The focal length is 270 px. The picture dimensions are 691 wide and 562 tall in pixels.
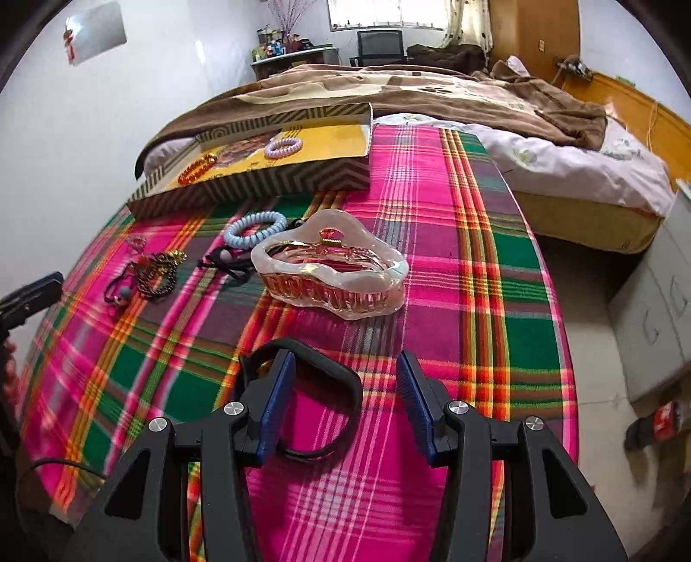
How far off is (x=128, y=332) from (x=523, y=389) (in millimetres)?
282

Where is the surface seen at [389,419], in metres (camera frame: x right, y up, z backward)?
(0.022, -0.062, -0.116)

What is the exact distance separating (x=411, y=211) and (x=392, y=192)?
34mm

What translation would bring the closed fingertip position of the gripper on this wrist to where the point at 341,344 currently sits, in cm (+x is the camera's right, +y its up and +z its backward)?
(-0.2, 0.6, -1.6)

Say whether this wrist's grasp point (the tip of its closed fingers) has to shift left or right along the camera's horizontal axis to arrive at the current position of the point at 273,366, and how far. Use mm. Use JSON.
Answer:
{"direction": "left", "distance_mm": 30}

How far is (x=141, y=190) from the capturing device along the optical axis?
0.933 ft

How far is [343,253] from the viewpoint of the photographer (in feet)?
0.48

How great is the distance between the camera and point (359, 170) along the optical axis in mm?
222

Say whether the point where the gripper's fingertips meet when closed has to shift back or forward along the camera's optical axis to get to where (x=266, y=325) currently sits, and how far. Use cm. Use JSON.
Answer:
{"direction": "forward", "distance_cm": 2.9}

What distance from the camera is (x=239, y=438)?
0.221 feet

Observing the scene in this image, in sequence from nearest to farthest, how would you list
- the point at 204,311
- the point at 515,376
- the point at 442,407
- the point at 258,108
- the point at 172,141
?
the point at 442,407 < the point at 515,376 < the point at 204,311 < the point at 172,141 < the point at 258,108

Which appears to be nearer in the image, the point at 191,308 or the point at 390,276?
the point at 390,276

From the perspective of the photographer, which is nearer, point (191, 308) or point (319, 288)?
point (319, 288)

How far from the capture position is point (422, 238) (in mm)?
190

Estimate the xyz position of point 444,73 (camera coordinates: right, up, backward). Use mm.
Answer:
(683, 1470, -1256)

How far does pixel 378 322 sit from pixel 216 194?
220 mm

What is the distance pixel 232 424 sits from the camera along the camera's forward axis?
68 millimetres

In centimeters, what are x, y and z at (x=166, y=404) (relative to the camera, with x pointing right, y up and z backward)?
(-11.1, -7.2, -12.8)

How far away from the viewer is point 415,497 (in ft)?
0.29

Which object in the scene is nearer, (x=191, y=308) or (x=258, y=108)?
(x=191, y=308)

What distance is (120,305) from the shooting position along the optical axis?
0.18 meters

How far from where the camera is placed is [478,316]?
14.5cm

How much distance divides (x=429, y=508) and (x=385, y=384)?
6.9 centimetres

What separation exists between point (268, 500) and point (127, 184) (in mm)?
1675

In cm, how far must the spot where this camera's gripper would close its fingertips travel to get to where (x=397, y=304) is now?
4.5

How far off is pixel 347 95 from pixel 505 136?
0.53m

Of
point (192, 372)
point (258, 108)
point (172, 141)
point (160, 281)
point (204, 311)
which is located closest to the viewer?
point (192, 372)
